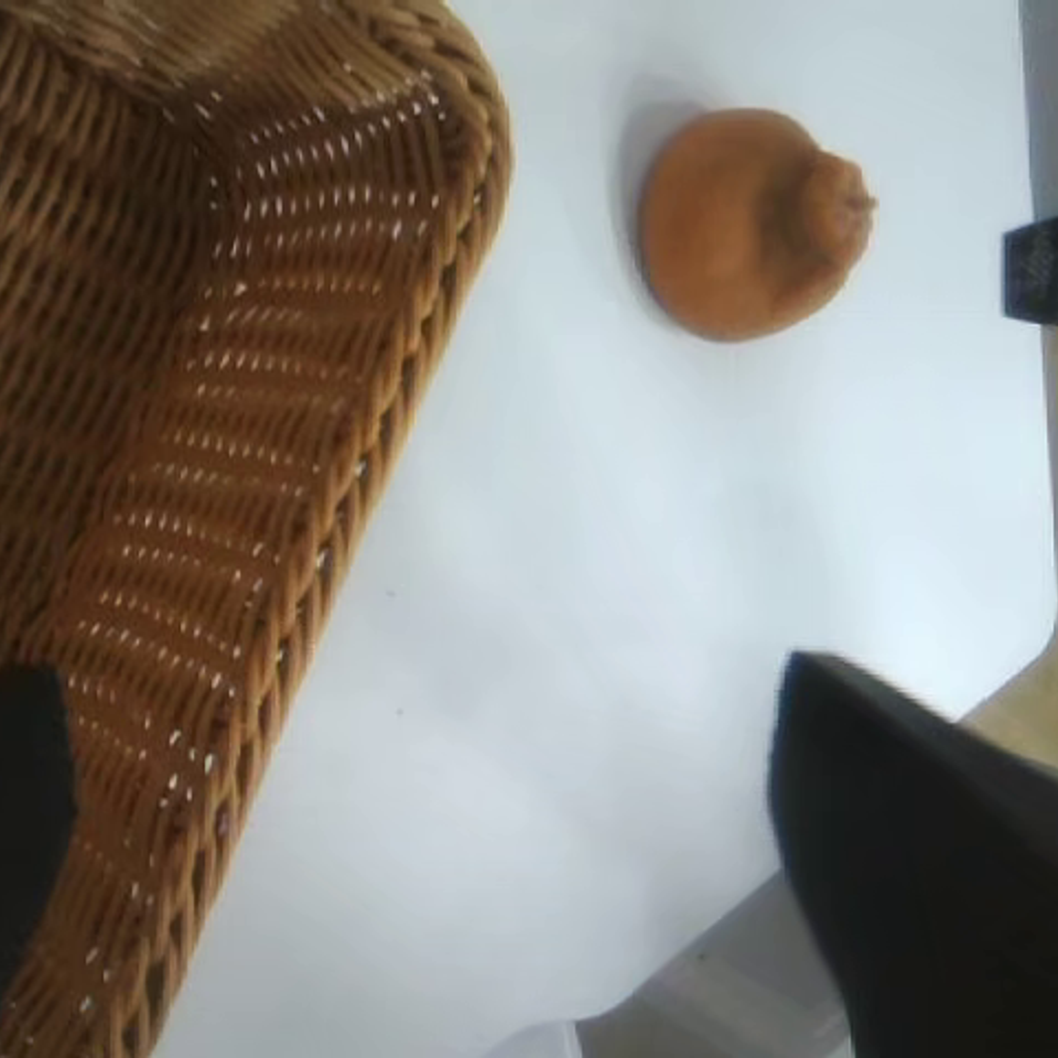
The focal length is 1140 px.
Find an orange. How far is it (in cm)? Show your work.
Position in the image: (752, 221)
Edge pixels: (650, 165), (839, 291)
Apparent span = √((839 − 650)² + (291 − 165)²) = 227 px
Actual span ≈ 8.2 cm
Distance = focal length × actual span ÷ apparent span = 1140 × 8.2 ÷ 227 = 41.2 cm
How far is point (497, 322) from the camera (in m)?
0.391
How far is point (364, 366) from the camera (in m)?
0.240
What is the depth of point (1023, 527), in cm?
66.1
